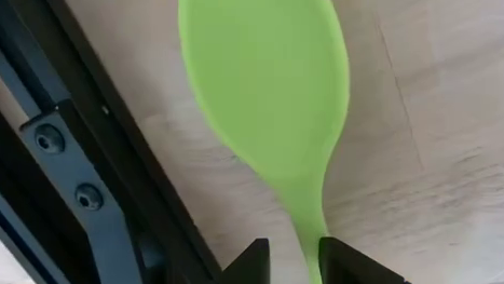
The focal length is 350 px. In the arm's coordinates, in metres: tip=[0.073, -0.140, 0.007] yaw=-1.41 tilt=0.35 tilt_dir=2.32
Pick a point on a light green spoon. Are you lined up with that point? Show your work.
Light green spoon: at (264, 55)
Spot straight below the gripper: (297, 234)
Offset right in the image: about -0.011 m
Offset up in the image: about 0.057 m
Image right, in the arm's axes = (cos(yaw), sin(yaw)) = (cos(-1.41), sin(-1.41)) = (0.160, -0.987)
Image up, in the arm's axes = (-sin(yaw), cos(yaw)) = (0.987, 0.160)
Move = offset right * image right + offset up * image up = -0.011 * (0.160, -0.987) + 0.057 * (0.987, 0.160) = (0.054, 0.020) m
Goal = tip + move = (0.073, -0.140) + (0.054, 0.020) = (0.127, -0.120) m
Distance to move = sqrt(0.054^2 + 0.020^2) = 0.058 m
Lined up (within 0.02 m)? 0.058 >= 0.02, so no
